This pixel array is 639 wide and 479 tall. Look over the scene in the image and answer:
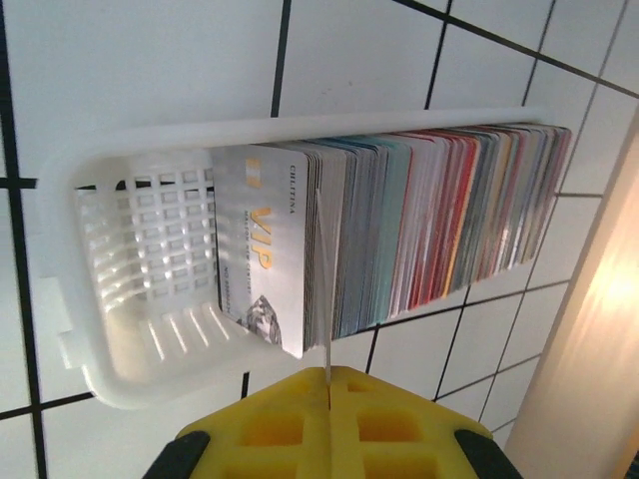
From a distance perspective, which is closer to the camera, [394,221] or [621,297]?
[394,221]

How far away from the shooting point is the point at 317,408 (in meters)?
0.071

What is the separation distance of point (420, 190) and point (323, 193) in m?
0.052

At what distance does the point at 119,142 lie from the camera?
128 mm

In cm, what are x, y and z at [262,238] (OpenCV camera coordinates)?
(-2.2, -0.2, 15.0)

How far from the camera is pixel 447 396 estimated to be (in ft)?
1.248

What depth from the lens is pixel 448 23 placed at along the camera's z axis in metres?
0.220

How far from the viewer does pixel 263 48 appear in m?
0.169

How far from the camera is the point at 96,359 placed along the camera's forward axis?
132mm

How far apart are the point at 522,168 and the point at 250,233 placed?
0.498ft

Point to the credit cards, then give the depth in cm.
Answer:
(429, 220), 18.1 cm

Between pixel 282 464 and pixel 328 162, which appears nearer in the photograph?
pixel 282 464

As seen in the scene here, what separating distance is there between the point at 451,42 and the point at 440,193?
10.6cm

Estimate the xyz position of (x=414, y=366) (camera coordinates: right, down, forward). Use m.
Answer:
(0.080, 0.103, 0.328)

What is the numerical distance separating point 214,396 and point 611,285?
1.490ft

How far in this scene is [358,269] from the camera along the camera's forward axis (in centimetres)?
16.6

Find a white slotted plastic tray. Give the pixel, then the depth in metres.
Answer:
(110,249), 0.162 metres

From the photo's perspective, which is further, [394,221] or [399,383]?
[399,383]

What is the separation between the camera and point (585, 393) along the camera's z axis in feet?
1.559
